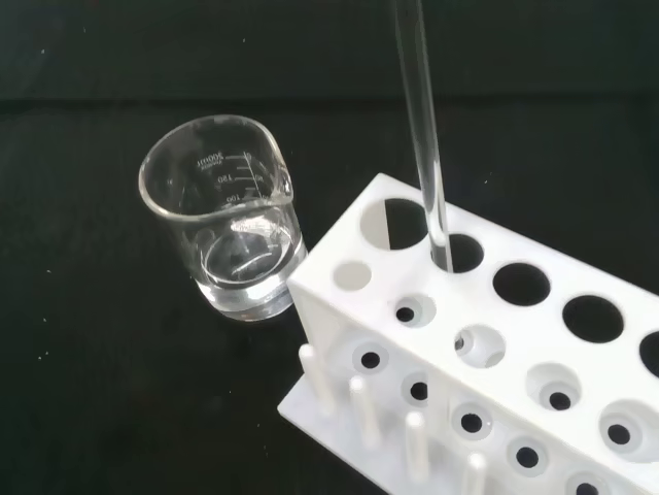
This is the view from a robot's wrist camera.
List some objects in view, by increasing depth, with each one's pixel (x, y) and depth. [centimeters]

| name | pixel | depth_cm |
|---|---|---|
| white test tube rack | [521, 371] | 22.6 |
| glass beaker | [220, 186] | 34.8 |

